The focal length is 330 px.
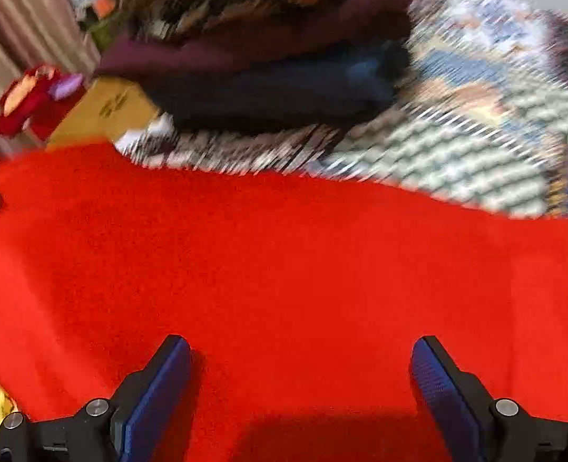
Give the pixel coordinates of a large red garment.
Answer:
[299, 277]

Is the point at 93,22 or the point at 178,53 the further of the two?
the point at 93,22

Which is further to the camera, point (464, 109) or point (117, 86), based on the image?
point (117, 86)

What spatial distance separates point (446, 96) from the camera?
0.289 metres

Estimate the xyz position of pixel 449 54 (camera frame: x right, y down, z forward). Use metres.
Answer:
(0.213, -0.239, 0.343)

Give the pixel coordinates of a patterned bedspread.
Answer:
[492,162]

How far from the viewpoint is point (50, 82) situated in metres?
0.770

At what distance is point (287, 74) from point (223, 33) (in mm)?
62

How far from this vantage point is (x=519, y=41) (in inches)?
14.65

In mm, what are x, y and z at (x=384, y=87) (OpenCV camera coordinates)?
(81, -119, 240)

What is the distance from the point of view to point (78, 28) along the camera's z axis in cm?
114.4

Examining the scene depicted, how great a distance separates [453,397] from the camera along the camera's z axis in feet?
0.250

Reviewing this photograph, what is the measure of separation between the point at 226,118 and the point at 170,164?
0.240ft

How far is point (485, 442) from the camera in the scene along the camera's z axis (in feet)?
0.183

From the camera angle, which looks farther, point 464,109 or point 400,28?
point 464,109

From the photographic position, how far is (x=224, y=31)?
0.705ft

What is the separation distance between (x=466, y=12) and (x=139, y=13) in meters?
0.500

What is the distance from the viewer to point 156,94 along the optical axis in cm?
28.9

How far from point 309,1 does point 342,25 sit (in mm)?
30
